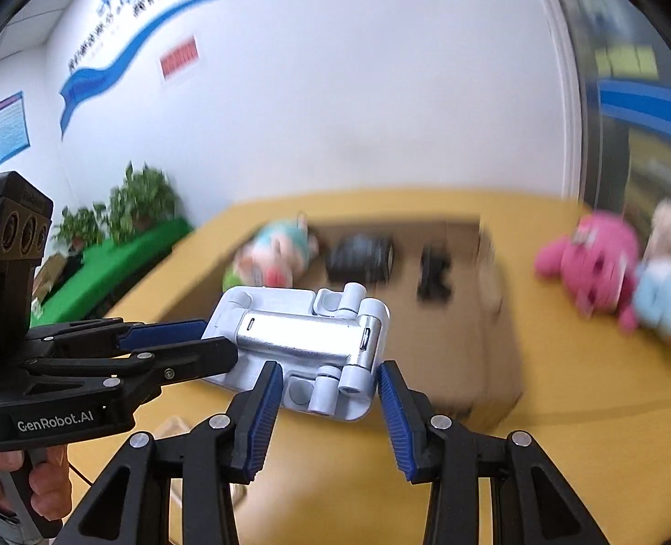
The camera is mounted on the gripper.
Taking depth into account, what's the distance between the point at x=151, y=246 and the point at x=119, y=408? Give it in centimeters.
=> roughly 129.4 cm
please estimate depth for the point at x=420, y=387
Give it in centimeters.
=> roughly 28.3 cm
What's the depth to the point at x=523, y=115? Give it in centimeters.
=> roughly 58.9 cm
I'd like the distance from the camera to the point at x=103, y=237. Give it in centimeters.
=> roughly 142.5 cm
